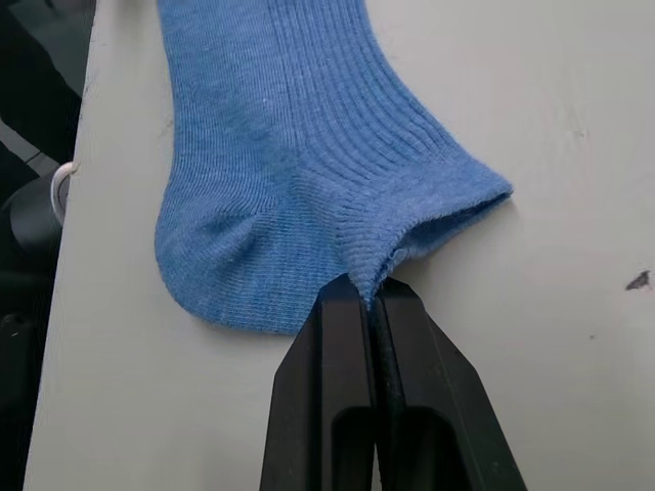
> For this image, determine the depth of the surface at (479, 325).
9.5 cm
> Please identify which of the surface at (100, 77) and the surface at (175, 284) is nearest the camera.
The surface at (175, 284)
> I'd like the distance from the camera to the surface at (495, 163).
10.7 cm
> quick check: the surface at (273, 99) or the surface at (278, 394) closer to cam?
The surface at (278, 394)
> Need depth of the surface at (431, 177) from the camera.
10.5 cm
